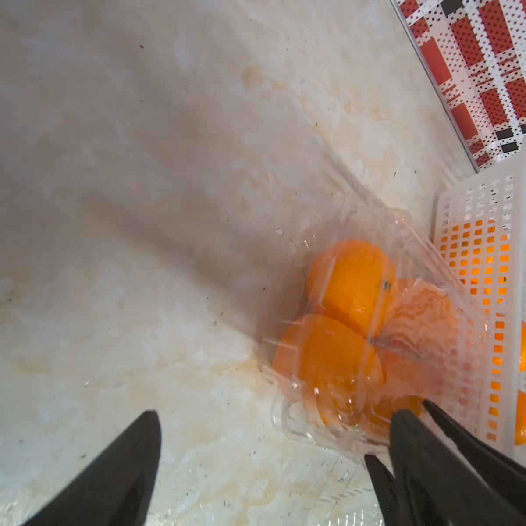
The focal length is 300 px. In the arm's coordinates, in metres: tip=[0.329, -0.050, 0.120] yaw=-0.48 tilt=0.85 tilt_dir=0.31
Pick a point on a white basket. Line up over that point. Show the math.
White basket: pixel (505, 227)
Going straight down, the gripper lands at: (164, 364)
Error right in the picture ≈ 0.312 m
Error up in the picture ≈ 0.102 m
Picture right, in the arm's axes = (cos(yaw), sin(yaw)) = (cos(-0.48), sin(-0.48)) = (0.887, -0.462)
Picture up, in the arm's axes = (-sin(yaw), cos(yaw)) = (0.462, 0.887)
Move = error right × picture right + error up × picture up = 0.312 × (0.887, -0.462) + 0.102 × (0.462, 0.887) = (0.324, -0.054) m
New position = tip + move = (0.329, -0.050) + (0.324, -0.054) = (0.653, -0.104) m
Distance to move = √(0.324² + (-0.054)²) = 0.328 m
Lined up before the move (within 0.02 m)? 0.328 ≥ 0.02, so no
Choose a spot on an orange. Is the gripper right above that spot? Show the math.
Orange: pixel (353, 271)
Going straight down, the gripper lands at: (164, 364)
Error right in the picture ≈ 0.114 m
Error up in the picture ≈ 0.054 m
Picture right, in the arm's axes = (cos(yaw), sin(yaw)) = (cos(-0.48), sin(-0.48)) = (0.887, -0.462)
Picture up, in the arm's axes = (-sin(yaw), cos(yaw)) = (0.462, 0.887)
Move = error right × picture right + error up × picture up = 0.114 × (0.887, -0.462) + 0.054 × (0.462, 0.887) = (0.126, -0.005) m
New position = tip + move = (0.329, -0.050) + (0.126, -0.005) = (0.455, -0.055) m
Distance to move = √(0.126² + (-0.005)²) = 0.126 m
Lined up (within 0.02 m)? 0.126 ≥ 0.02, so no
